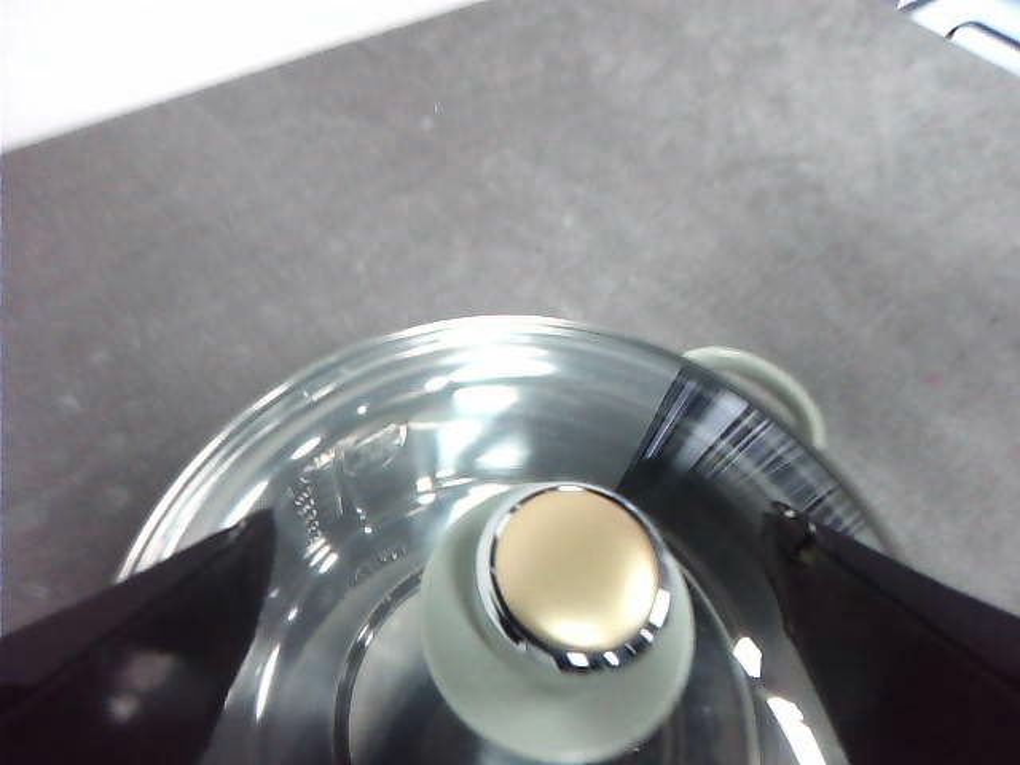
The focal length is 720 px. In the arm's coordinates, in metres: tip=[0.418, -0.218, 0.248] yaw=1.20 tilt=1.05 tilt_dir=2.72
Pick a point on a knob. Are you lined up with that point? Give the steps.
Knob: at (577, 574)
Going straight down, the gripper lands at: (506, 617)
Offset right in the picture ~ 0.017 m
Offset up in the picture ~ 0.011 m
Picture right, in the arm's axes = (cos(yaw), sin(yaw)) = (cos(1.20), sin(1.20)) = (0.362, 0.932)
Picture up, in the arm's axes = (-sin(yaw), cos(yaw)) = (-0.932, 0.362)
Move = offset right * picture right + offset up * picture up = 0.017 * (0.362, 0.932) + 0.011 * (-0.932, 0.362) = (-0.004, 0.020) m
New position = tip + move = (0.418, -0.218) + (-0.004, 0.020) = (0.414, -0.198) m
Length of the move = sqrt((-0.004)**2 + 0.020**2) = 0.02040 m
Lined up (within 0.02 m)? 0.02040 >= 0.02, so no
